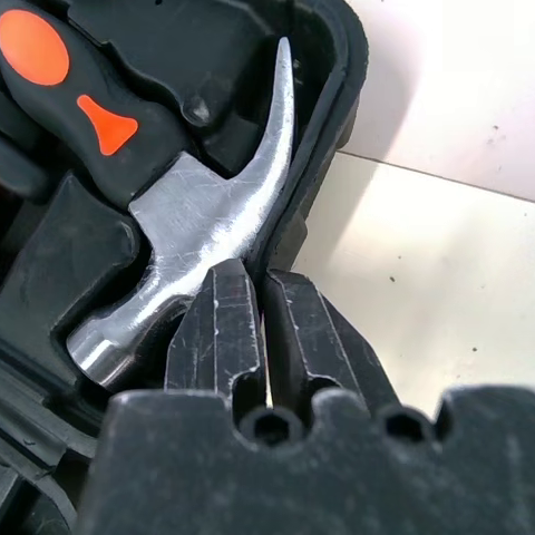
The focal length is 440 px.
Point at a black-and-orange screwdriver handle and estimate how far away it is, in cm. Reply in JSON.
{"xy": [125, 138], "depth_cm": 12.6}
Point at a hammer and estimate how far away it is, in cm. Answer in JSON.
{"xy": [200, 217], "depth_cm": 10.9}
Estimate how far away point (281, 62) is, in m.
0.118
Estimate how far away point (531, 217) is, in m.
0.120
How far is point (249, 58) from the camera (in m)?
0.132
